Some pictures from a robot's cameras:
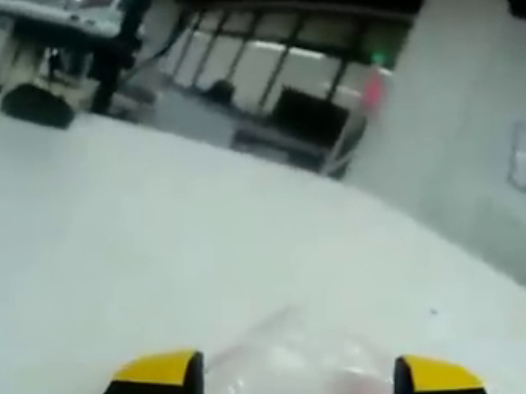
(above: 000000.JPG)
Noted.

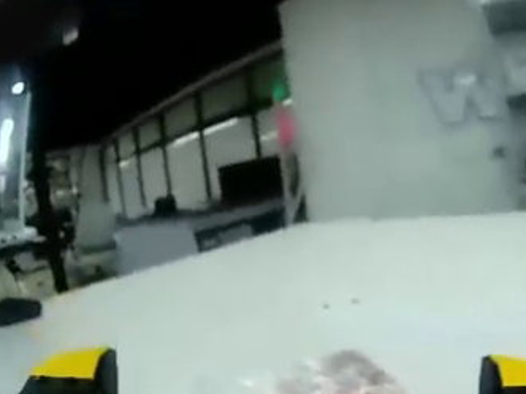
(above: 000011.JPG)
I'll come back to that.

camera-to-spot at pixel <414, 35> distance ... 7.5 ft
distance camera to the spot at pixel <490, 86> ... 6.5 ft
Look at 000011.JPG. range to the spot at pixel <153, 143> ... 16.3 ft
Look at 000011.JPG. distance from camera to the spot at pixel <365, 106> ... 8.3 ft
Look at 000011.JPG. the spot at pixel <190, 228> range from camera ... 7.1 ft
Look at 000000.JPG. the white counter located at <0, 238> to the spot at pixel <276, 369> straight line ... 0.5 ft
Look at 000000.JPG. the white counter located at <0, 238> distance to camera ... 0.5 ft
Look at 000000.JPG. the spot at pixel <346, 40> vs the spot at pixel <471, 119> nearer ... The spot at pixel <471, 119>
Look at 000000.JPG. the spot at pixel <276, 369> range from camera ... 0.5 ft
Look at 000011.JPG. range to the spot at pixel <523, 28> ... 5.3 ft
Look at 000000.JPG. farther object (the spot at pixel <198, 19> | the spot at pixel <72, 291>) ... The spot at pixel <198, 19>
